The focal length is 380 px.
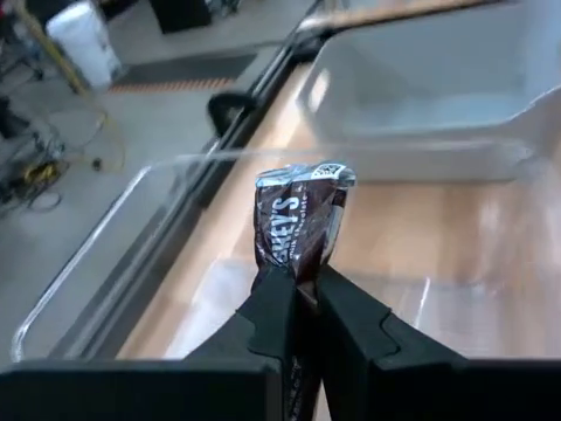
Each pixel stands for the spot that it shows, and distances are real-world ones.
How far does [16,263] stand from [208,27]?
2834mm

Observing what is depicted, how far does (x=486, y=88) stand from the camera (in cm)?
36.6

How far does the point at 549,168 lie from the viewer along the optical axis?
0.951ft

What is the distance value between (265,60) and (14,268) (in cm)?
205.7

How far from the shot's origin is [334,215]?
10.1cm

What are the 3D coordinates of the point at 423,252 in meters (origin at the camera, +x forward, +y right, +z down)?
(0.271, 0.101, 0.029)

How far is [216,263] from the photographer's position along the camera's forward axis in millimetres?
322

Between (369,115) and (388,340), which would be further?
(369,115)

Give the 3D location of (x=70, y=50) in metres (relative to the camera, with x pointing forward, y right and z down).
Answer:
(3.192, -1.813, -1.378)

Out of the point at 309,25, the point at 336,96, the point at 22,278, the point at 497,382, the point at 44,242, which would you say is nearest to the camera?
the point at 497,382

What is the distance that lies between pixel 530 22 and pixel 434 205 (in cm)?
17.4

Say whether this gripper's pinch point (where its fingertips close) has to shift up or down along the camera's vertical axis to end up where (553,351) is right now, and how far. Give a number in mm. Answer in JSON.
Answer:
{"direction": "down", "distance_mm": 55}

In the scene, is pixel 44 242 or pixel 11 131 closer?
pixel 44 242

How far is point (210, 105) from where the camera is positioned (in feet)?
1.56

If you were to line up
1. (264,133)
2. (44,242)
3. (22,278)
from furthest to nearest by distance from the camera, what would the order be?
(44,242) → (22,278) → (264,133)

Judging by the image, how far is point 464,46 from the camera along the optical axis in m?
0.35

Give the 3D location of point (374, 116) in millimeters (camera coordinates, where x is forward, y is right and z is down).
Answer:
(398, 97, -98)

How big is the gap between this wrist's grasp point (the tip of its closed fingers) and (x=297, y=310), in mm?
23

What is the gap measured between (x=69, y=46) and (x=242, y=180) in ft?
11.67

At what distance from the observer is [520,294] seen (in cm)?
23.1

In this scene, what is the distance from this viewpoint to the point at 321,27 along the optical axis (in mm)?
567

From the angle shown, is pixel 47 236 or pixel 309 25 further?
pixel 47 236

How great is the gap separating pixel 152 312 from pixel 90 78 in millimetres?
3738

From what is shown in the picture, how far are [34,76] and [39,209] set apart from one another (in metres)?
2.66

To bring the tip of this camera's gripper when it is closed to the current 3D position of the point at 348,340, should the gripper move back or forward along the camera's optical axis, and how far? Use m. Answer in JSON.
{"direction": "back", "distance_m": 0.044}

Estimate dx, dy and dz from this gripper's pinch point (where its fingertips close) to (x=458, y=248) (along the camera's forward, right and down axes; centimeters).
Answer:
(15.6, 11.7, 0.6)

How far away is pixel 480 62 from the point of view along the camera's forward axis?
354 millimetres
